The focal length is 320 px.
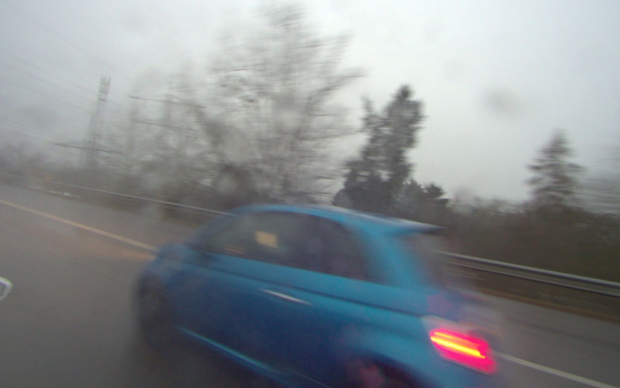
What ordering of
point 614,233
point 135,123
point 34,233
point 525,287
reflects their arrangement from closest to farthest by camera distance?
point 34,233 < point 525,287 < point 614,233 < point 135,123

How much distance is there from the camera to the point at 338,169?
27.4 metres

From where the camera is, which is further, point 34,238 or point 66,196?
point 66,196

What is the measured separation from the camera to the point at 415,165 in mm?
41798

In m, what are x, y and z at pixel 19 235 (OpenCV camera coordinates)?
(-6.41, 0.69, 6.99)

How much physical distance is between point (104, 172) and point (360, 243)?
1112 inches

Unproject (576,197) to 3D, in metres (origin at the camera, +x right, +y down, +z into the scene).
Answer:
(8.42, -0.18, 10.12)

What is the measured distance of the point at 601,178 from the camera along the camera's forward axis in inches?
406

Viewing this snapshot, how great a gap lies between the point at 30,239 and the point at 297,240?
23.9 feet

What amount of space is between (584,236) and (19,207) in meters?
19.7

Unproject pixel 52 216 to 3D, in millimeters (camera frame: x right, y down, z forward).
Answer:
(-8711, 432, 10711)

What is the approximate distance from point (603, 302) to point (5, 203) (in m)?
22.2

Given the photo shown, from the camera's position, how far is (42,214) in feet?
35.4

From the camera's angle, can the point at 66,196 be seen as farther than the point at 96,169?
No

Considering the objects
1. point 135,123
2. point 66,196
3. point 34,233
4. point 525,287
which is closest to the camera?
point 34,233

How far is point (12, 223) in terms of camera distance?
832cm

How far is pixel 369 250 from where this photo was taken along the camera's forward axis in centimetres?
239

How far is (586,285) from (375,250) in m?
7.34

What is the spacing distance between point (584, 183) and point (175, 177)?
22154mm

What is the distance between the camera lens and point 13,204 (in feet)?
40.5

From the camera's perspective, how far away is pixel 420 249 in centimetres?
197

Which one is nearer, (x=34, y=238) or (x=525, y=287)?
(x=34, y=238)

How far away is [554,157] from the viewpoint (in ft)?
114
